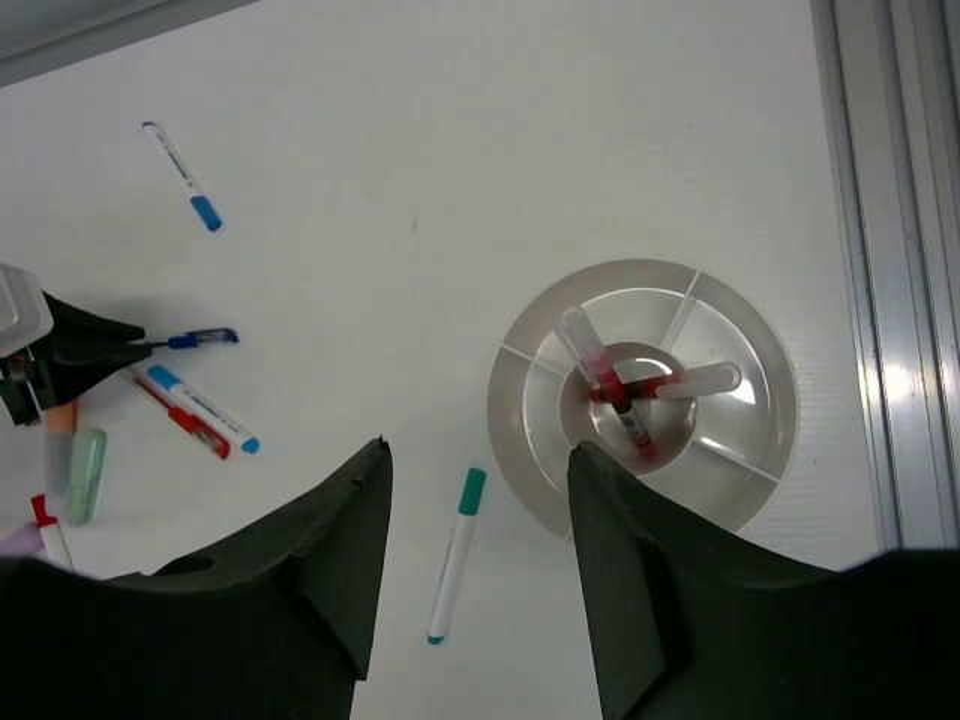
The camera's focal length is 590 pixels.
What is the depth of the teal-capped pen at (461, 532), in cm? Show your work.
Real size ≈ 12.6 cm
Edge pixels: (434, 644), (478, 468)
Apparent size = √((478 - 434)² + (644 - 468)²) = 181 px
Depth = focal length · real size / apparent size = 590 · 12.6 / 181 = 41.1 cm
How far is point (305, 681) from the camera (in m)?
0.076
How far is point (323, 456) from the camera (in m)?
0.440
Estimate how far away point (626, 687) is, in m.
0.089
